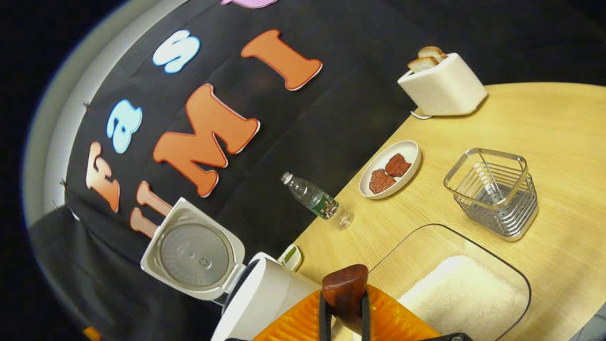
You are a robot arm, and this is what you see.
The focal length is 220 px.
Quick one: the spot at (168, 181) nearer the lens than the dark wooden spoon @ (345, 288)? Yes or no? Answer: no
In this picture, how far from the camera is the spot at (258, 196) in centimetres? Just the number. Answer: 80.5
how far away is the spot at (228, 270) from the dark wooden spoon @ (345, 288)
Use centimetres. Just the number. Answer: 51.0
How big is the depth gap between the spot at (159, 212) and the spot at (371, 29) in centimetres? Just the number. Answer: 12.8
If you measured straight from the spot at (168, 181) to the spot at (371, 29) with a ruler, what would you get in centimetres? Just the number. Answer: 102.7
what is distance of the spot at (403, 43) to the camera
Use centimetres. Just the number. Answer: 66.5
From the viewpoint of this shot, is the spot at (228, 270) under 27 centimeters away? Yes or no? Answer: no
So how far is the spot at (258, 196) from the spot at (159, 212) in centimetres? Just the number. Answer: 47.3
